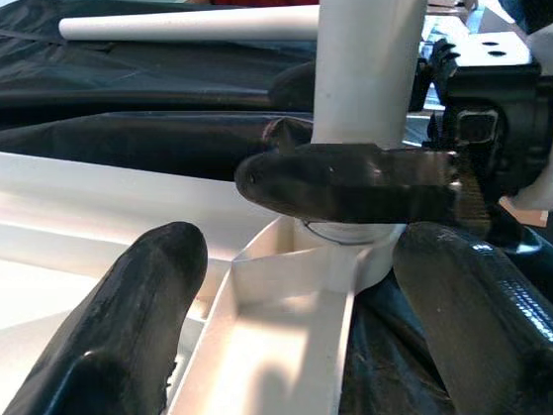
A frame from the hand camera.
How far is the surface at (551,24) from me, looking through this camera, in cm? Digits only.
12.3

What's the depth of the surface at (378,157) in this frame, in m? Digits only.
0.125

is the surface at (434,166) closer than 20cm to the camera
yes

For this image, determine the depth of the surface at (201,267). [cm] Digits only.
10.0

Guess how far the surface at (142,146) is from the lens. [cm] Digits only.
24.1

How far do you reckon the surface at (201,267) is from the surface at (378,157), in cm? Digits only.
6.4

